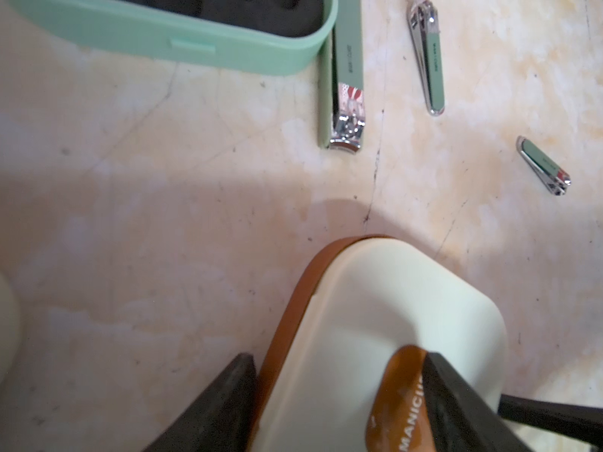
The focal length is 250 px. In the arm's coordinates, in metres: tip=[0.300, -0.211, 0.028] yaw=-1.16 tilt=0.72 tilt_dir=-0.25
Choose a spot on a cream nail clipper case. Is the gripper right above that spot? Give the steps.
Cream nail clipper case: pixel (384, 313)
Where the gripper would land: (336, 366)
Gap right in the image ≈ 0.013 m
Gap up in the image ≈ 0.019 m
Image right, in the arm's axes = (cos(yaw), sin(yaw)) = (cos(-1.16), sin(-1.16)) = (0.399, -0.917)
Image up, in the arm's axes = (-sin(yaw), cos(yaw)) = (0.917, 0.399)
Move = gap right · image right + gap up · image up = 0.013 · (0.399, -0.917) + 0.019 · (0.917, 0.399) = (0.023, -0.004) m
Target = tip + move = (0.300, -0.211) + (0.023, -0.004) = (0.323, -0.215) m
Length of the move = √(0.023² + (-0.004)²) = 0.023 m
Lined up (within 0.02 m)? 0.023 ≥ 0.02, so no
